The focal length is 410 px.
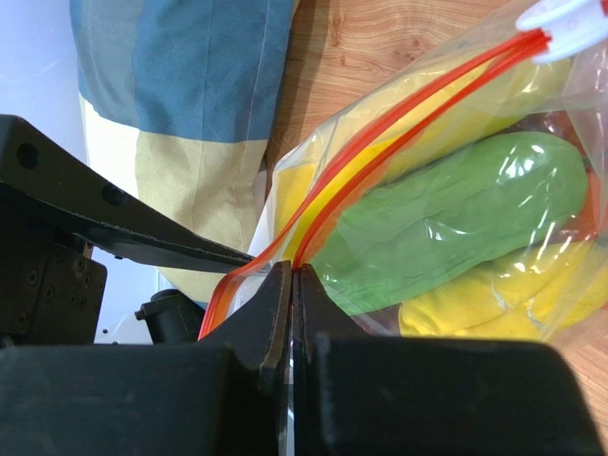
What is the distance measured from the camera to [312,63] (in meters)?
0.408

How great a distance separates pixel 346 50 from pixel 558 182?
26.5cm

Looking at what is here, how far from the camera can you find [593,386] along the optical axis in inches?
10.22

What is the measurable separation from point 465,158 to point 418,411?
5.77 inches

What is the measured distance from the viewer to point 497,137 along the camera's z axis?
15.8 cm

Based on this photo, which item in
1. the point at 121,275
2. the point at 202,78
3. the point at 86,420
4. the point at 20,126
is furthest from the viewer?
the point at 121,275

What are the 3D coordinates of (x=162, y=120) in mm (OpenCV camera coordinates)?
(-140, -106, 397)

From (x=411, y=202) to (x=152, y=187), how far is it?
0.328 metres

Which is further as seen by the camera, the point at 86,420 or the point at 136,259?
the point at 136,259

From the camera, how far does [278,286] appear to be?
11.8cm

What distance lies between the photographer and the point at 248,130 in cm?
40.4

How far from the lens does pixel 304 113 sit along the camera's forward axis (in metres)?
0.428

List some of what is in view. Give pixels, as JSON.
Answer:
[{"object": "white slider", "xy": [562, 17]}, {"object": "orange-red zipper", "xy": [379, 125]}]

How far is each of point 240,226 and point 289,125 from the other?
123mm

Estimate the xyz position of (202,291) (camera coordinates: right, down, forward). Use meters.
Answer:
(-0.117, 0.074, 0.471)

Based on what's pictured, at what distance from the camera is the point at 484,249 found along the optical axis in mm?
165

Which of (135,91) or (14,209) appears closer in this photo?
(14,209)

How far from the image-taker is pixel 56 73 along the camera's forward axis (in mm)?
565
